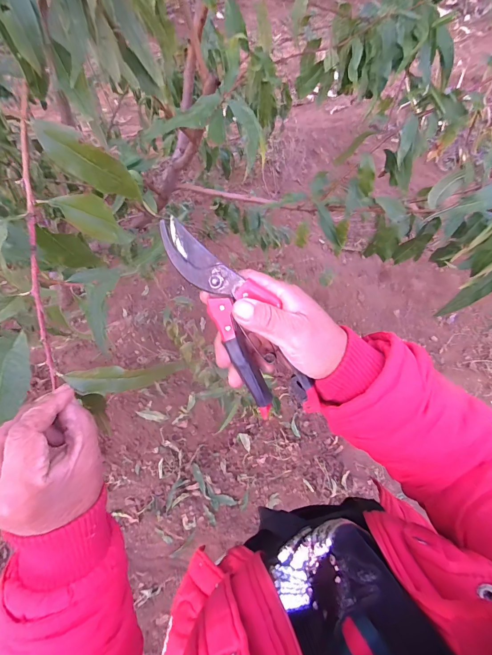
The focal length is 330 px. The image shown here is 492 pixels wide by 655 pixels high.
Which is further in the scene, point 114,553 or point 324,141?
point 324,141

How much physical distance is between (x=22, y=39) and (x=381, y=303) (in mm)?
1604

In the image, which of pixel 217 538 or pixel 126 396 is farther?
pixel 126 396

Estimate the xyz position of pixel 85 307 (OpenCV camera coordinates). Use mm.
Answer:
(-837, -103, 1694)

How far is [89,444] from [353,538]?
0.709 ft

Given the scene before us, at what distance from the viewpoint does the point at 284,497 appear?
121.6 centimetres

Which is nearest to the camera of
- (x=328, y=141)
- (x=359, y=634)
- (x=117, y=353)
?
(x=359, y=634)

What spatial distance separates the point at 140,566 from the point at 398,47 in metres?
1.551

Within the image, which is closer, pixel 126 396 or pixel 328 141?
pixel 126 396

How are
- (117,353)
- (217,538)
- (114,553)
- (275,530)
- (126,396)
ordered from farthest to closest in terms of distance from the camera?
(117,353)
(126,396)
(217,538)
(275,530)
(114,553)

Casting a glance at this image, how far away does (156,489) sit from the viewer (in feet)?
4.089

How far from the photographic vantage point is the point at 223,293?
262 millimetres

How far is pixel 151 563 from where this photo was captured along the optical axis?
115.6 cm

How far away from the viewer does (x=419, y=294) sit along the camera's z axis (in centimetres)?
158.1

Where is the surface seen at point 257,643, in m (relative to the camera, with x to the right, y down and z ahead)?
(0.008, 0.219, 0.225)

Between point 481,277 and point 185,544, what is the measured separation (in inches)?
48.80

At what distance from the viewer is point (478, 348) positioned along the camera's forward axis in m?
1.503

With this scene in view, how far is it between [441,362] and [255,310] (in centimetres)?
153.9

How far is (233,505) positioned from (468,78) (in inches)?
52.79

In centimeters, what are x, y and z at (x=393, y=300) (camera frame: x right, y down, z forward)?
(72.6, -13.2, 159.6)

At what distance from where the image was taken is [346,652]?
0.674ft

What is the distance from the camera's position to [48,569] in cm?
22.9

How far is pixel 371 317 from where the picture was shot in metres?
1.560
